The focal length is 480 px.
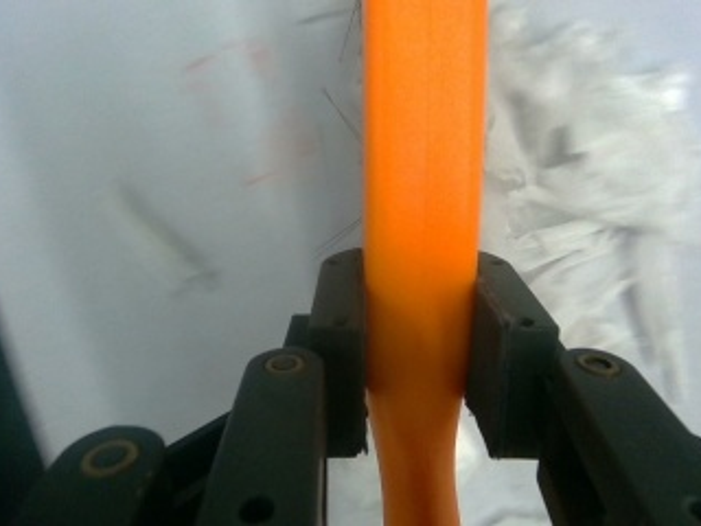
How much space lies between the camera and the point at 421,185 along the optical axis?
3.36 inches

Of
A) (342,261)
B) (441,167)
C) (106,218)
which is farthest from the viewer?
(106,218)

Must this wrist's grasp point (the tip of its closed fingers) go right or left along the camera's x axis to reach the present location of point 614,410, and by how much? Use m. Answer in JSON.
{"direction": "right", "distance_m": 0.021}

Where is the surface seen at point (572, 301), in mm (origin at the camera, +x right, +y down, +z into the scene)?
(77, 13, 161)

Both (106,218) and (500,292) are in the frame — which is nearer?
(500,292)

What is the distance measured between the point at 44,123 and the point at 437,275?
0.141 metres

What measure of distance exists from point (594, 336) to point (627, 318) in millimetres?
13

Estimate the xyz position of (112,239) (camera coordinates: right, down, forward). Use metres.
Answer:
(-0.078, -0.008, 0.159)

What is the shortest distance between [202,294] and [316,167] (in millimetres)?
57

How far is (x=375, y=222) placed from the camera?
3.49 inches

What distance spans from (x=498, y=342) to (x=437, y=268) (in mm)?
18

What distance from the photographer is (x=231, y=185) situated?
0.158 metres

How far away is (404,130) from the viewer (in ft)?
0.274

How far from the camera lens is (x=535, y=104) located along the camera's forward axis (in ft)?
0.514

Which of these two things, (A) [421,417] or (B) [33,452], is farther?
(B) [33,452]

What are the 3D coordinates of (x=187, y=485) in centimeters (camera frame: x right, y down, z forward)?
(-2.2, 3.0, 6.5)

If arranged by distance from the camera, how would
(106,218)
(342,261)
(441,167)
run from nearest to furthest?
(441,167) < (342,261) < (106,218)

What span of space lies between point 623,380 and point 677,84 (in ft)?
0.457

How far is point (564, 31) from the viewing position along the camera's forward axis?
0.155m

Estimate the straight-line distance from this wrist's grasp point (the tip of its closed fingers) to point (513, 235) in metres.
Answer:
0.065

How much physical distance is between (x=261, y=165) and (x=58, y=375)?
3.85 inches

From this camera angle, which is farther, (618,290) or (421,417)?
(618,290)

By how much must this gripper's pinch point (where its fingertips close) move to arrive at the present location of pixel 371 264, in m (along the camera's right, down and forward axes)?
(-0.009, -0.006, -0.021)

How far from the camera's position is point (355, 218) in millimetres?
158

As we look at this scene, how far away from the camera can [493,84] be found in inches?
6.15

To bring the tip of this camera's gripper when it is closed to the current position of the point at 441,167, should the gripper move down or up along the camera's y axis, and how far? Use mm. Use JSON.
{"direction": "up", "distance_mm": 23}

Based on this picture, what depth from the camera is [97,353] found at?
0.529 ft
